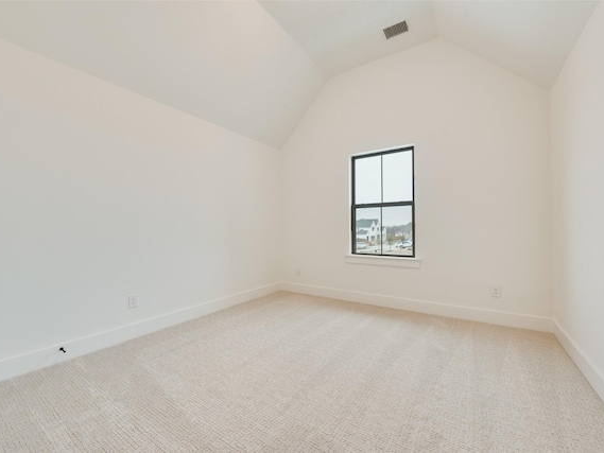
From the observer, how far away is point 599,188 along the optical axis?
5.66 feet

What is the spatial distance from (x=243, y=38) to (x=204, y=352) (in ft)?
9.89

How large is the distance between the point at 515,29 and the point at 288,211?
313 centimetres

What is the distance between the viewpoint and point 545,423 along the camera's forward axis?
143 centimetres

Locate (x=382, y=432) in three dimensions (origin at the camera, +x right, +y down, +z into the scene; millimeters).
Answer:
(397, 1024, 1350)

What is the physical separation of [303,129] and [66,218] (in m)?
3.13

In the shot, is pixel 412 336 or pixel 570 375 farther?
pixel 412 336

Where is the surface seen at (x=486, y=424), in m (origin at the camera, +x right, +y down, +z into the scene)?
(0.94, 1.02, 1.41)

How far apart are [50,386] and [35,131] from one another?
1.79 meters

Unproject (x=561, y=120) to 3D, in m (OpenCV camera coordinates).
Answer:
(2.18, -0.90, 2.36)

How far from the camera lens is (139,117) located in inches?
99.0

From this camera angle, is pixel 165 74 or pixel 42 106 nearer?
pixel 42 106

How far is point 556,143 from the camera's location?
2.47 metres

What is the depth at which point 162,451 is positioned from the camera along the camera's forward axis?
3.95ft

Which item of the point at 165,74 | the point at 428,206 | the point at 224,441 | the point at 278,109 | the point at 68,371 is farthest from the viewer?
the point at 278,109

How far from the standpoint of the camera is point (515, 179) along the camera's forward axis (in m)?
2.75

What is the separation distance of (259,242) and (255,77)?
215 centimetres

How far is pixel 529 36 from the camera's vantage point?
2202 millimetres

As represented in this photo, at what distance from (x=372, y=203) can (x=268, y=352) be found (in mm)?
2341

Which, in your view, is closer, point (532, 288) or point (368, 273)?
point (532, 288)

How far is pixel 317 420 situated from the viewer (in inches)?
56.0

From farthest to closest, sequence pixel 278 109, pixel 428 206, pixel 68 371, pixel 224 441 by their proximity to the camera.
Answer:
1. pixel 278 109
2. pixel 428 206
3. pixel 68 371
4. pixel 224 441

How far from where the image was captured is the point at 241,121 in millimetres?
3473
